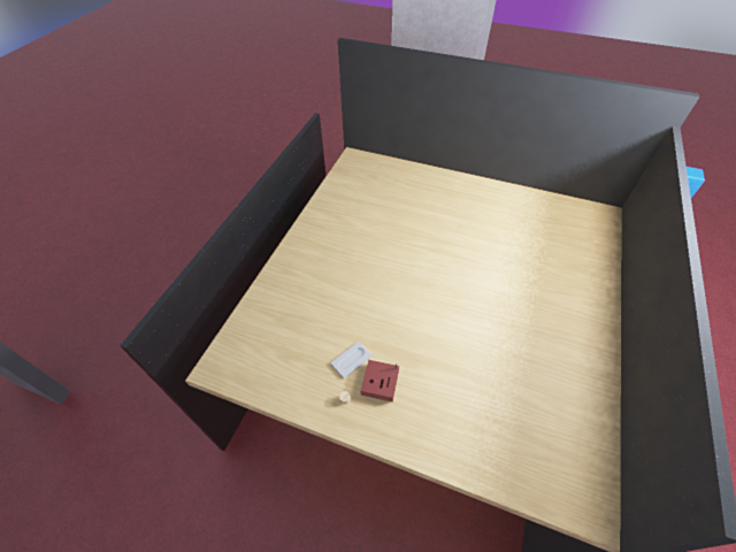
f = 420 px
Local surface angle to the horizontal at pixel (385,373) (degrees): 2°
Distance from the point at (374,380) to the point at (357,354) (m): 0.101 m
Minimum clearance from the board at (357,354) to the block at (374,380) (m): 0.010 m
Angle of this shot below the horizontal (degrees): 52°
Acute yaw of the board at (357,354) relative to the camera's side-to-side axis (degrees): 41°
